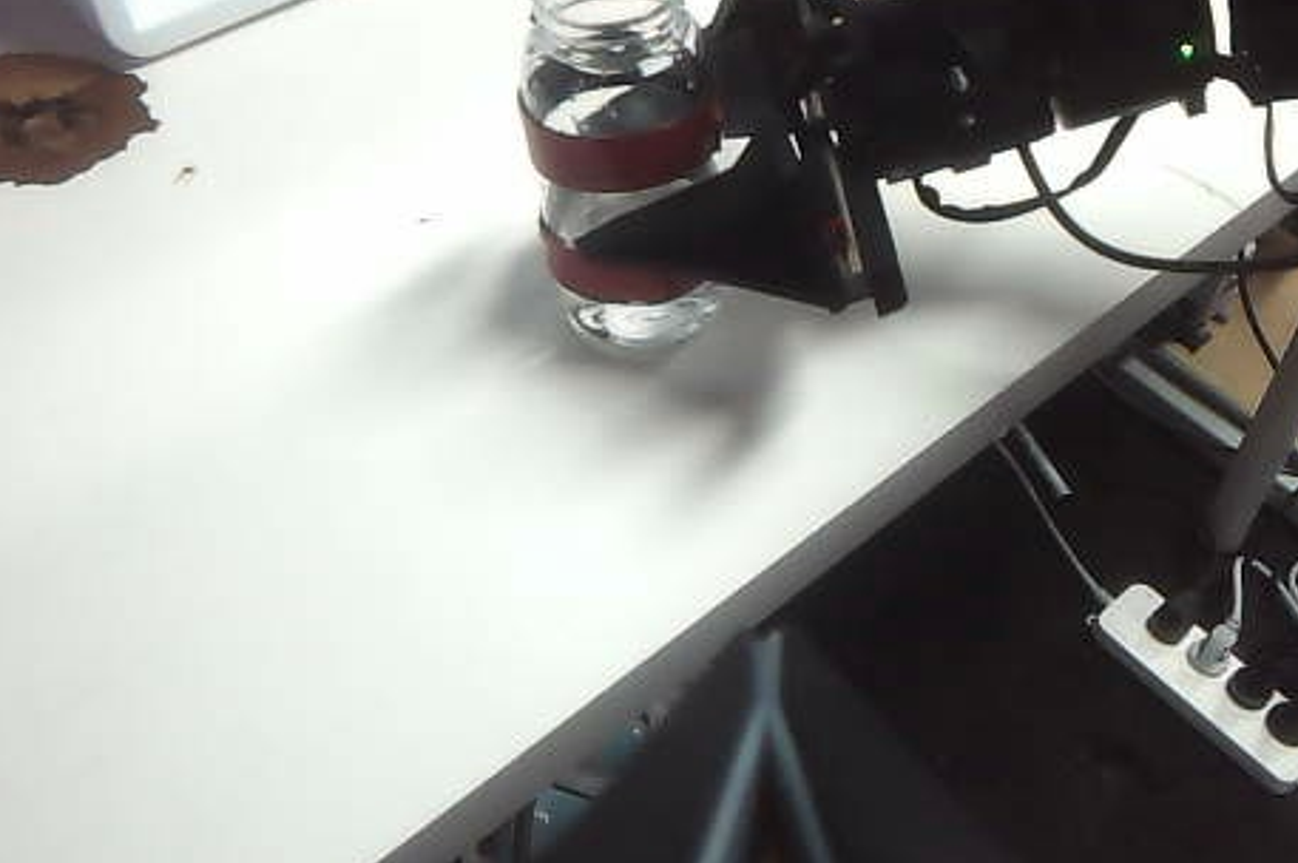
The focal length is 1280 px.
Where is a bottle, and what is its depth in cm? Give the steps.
Position in the image: (620, 117)
Opposite edges: (536, 164), (716, 137)
Size in the image = √((716 − 536)² + (164 − 137)²) = 182 px
Actual size ≈ 5.7 cm
Depth = focal length × actual size ÷ size in the image = 1280 × 5.7 ÷ 182 = 40.1 cm
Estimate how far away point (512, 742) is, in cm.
37.0
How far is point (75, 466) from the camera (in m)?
0.429
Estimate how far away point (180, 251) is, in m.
0.494
